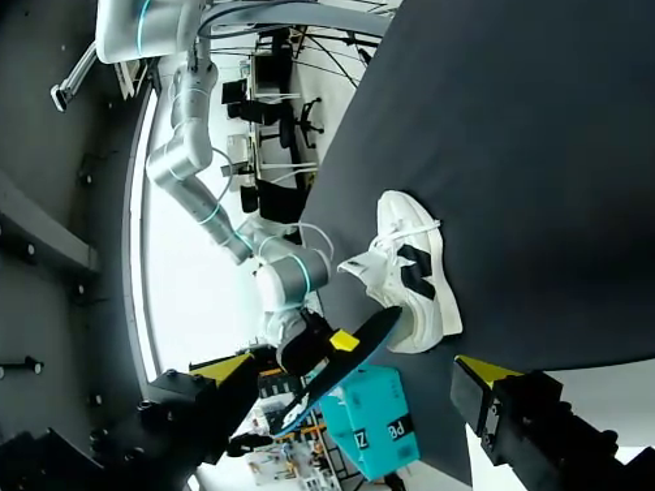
The distance between the lens and the sneaker at pixel [414, 272] is 0.41 m.
From where the picture was taken, the surface at [289, 396] is about 2.89 m away.
The distance between the lens and the surface at [546, 327] is 0.25 m.
Comparing the surface at [263, 44] and the surface at [373, 169], the more distant object is the surface at [263, 44].
The surface at [457, 176] has a depth from the camera of 0.37 m.
The depth at the surface at [326, 449] is 2.49 m.
The distance of the sneaker at pixel [414, 272] from the surface at [373, 169] is about 0.30 m.
The distance between the lens and the surface at [274, 214] is 2.45 m.
